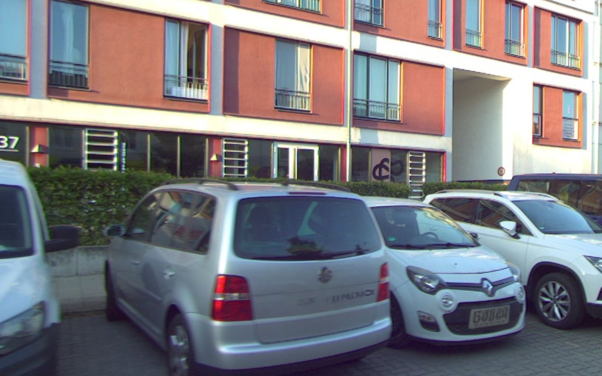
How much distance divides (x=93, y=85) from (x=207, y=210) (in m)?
13.3

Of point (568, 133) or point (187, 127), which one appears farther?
point (568, 133)

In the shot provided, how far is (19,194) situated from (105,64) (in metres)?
12.4

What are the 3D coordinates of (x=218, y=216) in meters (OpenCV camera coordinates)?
(-0.58, 0.19, 3.69)

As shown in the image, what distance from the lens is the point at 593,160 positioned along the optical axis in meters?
24.6

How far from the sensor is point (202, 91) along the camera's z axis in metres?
16.9

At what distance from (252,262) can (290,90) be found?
1501 cm

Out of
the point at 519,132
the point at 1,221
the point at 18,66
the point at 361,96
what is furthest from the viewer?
the point at 519,132

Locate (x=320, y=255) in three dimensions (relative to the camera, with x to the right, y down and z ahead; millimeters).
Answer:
(150, 489, 3792)

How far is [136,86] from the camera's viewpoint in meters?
16.0

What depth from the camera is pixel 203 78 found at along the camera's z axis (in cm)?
1701

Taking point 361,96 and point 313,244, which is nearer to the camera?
point 313,244

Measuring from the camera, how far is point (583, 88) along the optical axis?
2434 cm

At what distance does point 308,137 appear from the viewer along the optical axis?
18357mm

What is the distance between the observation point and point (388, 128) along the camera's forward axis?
771 inches

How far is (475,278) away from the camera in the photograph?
4874mm

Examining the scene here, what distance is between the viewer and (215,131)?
17.0 meters

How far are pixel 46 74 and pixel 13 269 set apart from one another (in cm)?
1341

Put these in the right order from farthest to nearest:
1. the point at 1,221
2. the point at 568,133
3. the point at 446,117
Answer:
the point at 568,133, the point at 446,117, the point at 1,221

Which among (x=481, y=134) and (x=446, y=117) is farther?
(x=481, y=134)

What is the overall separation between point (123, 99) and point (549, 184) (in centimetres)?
1227

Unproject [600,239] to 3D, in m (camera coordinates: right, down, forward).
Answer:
(3.62, 0.61, 5.69)

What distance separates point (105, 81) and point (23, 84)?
203 cm
